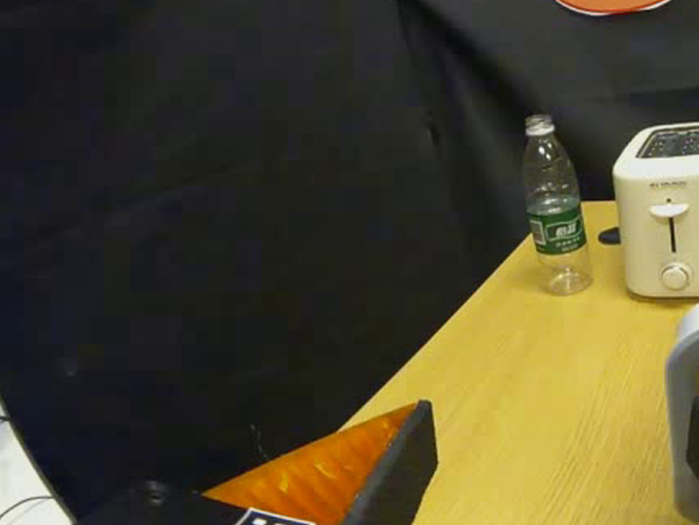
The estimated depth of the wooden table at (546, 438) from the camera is 35.6 cm.
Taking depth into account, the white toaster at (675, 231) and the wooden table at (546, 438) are 24.9 cm apart.
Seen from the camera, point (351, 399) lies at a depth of 95.0 cm.
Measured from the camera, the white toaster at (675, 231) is 41.3 cm away.
